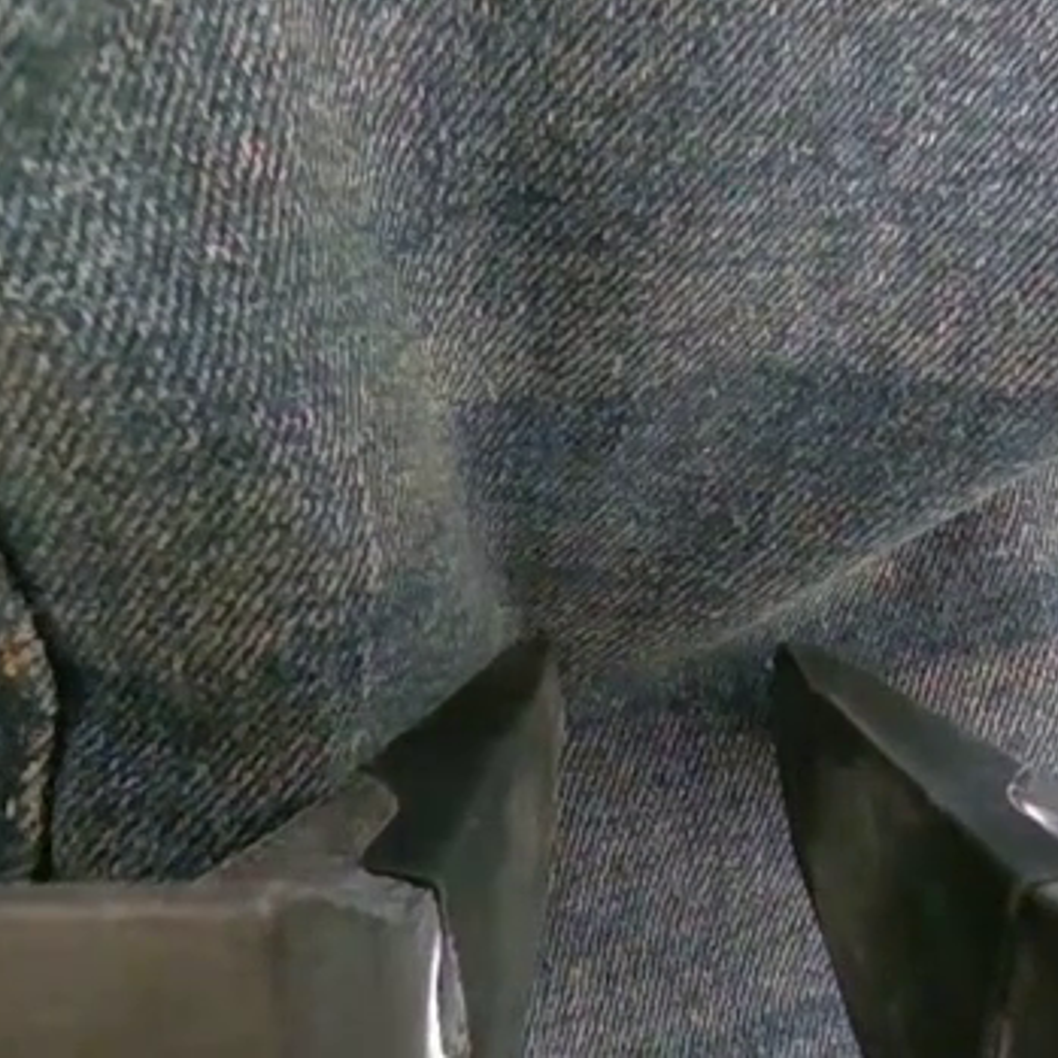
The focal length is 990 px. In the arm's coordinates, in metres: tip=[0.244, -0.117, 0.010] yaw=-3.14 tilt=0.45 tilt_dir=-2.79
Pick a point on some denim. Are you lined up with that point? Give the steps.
Denim: pixel (650, 513)
Where the gripper would land: (643, 685)
Gap right in the image ≈ -0.002 m
Gap up in the image ≈ 0.021 m
Image right, in the arm's axes = (cos(yaw), sin(yaw)) = (cos(-3.14), sin(-3.14)) = (-1.000, -0.002)
Image up, in the arm's axes = (-sin(yaw), cos(yaw)) = (0.002, -1.000)
Move = gap right * image right + gap up * image up = -0.002 * (-1.000, -0.002) + 0.021 * (0.002, -1.000) = (0.002, -0.021) m
Goal = tip + move = (0.244, -0.117) + (0.002, -0.021) = (0.246, -0.138) m
Length of the move = sqrt(0.002^2 + (-0.021)^2) = 0.021 m
Lined up (within 0.02 m)? 0.021 >= 0.02, so no
